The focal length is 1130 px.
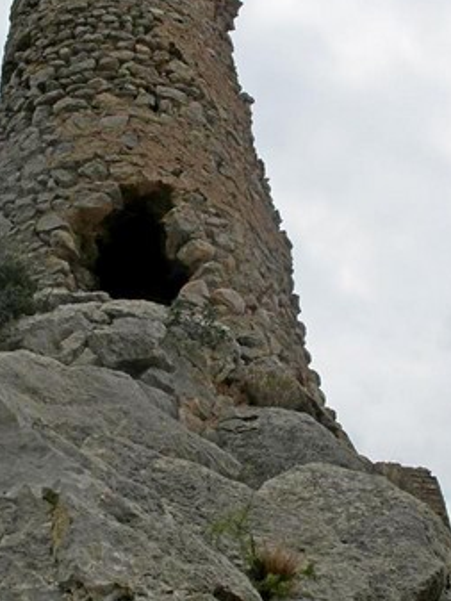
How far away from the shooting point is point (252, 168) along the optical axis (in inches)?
335

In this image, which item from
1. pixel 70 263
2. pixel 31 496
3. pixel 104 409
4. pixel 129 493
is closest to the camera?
pixel 31 496

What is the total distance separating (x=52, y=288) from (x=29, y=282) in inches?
8.6

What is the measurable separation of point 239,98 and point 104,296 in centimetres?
296

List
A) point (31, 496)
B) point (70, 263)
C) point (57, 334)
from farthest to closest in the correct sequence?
1. point (70, 263)
2. point (57, 334)
3. point (31, 496)

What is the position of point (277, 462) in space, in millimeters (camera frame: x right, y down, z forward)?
(240, 753, 5233)

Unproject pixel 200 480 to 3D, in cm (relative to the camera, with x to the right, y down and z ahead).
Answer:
(-9, 66, 412)

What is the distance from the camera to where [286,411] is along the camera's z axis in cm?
584

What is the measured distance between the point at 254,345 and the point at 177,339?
0.96 m

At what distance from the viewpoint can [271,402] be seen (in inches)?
248

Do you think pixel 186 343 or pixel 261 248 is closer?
pixel 186 343

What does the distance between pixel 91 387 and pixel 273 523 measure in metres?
0.97

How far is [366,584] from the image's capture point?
386 centimetres

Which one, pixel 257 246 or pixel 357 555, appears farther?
pixel 257 246

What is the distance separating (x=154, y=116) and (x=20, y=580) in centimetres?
543

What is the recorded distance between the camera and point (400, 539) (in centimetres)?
427

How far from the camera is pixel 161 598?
8.69ft

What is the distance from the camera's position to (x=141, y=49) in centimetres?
800

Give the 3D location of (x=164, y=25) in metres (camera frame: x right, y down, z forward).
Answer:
(-0.44, -1.98, 8.25)

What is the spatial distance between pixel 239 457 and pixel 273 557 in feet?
5.21

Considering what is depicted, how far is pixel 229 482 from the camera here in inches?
166

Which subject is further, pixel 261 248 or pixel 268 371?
pixel 261 248

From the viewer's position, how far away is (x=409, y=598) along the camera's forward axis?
3970 millimetres
